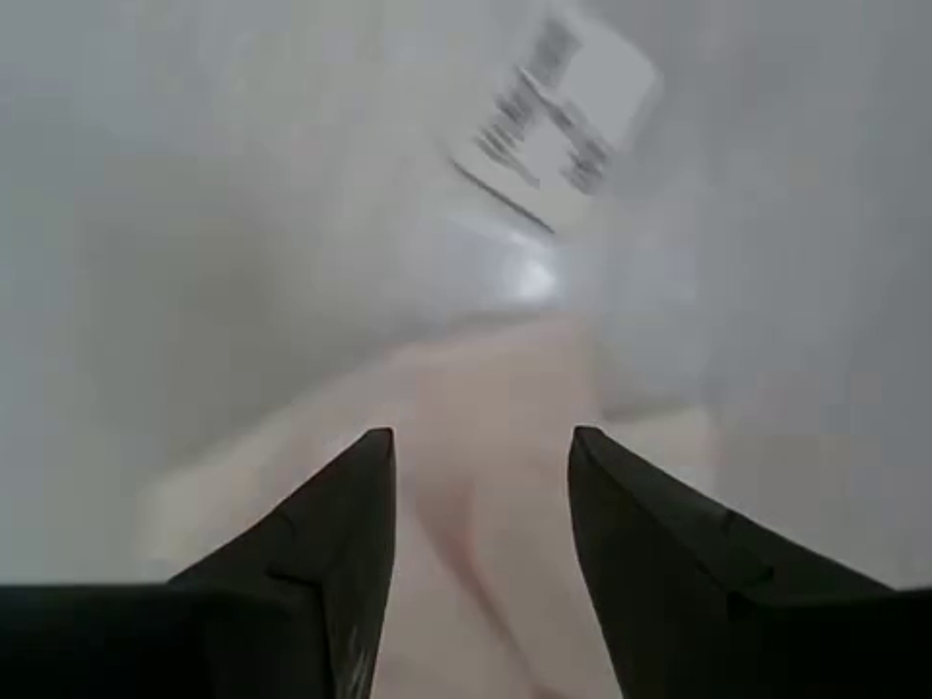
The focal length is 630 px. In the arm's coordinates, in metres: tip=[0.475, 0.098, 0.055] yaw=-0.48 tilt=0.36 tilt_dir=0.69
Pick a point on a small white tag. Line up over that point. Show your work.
Small white tag: pixel (562, 107)
Where the gripper would land: (433, 421)
Gap right in the picture ≈ 0.031 m
Gap up in the picture ≈ 0.078 m
Picture right, in the arm's axes = (cos(yaw), sin(yaw)) = (cos(-0.48), sin(-0.48)) = (0.887, -0.462)
Picture up, in the arm's axes = (-sin(yaw), cos(yaw)) = (0.462, 0.887)
Move = gap right × picture right + gap up × picture up = 0.031 × (0.887, -0.462) + 0.078 × (0.462, 0.887) = (0.064, 0.055) m
New position = tip + move = (0.475, 0.098) + (0.064, 0.055) = (0.539, 0.153) m
Length of the move = √(0.064² + 0.055²) = 0.084 m
Already lined up (within 0.02 m)? 0.084 ≥ 0.02, so no
